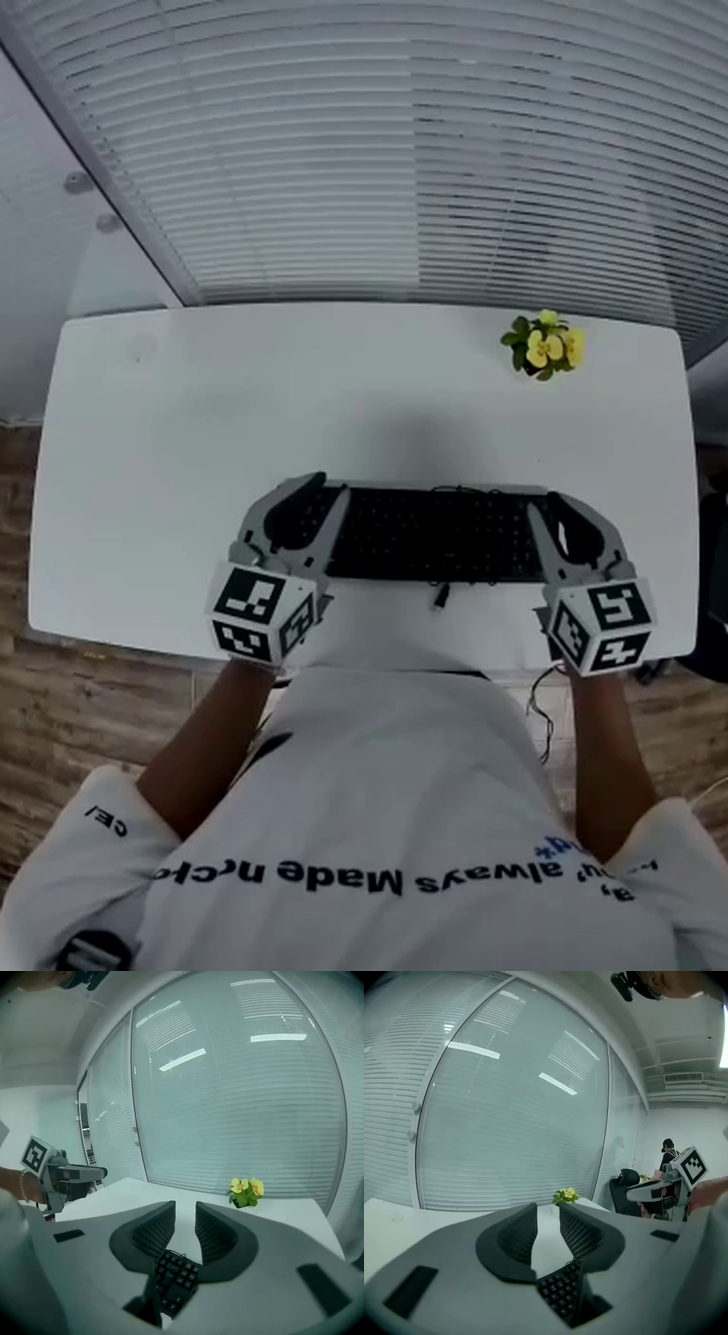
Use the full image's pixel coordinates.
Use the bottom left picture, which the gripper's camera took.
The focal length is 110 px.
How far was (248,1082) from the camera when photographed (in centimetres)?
32.2

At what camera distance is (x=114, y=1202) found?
506 millimetres

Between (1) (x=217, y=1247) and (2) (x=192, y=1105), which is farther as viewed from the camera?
(2) (x=192, y=1105)

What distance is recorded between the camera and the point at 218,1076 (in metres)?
0.372

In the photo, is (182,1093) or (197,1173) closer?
(182,1093)

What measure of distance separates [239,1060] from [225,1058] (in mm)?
59

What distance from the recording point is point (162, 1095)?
52.5cm

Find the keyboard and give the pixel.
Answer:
[175, 1278]

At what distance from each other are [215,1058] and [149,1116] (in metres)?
0.454

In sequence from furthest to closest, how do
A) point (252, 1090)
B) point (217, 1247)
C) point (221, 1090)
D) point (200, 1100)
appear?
1. point (200, 1100)
2. point (221, 1090)
3. point (252, 1090)
4. point (217, 1247)

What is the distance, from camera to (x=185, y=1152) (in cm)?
54.2

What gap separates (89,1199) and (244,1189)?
2.738 feet

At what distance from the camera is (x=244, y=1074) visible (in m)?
0.321

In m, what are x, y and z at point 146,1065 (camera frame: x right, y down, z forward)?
(-0.216, -0.532, 0.526)

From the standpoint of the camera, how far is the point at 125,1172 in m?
0.855

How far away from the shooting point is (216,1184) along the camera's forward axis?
0.496m

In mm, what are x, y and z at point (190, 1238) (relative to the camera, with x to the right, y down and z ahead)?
(26, 268, 284)

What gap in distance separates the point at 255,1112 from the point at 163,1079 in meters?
0.474
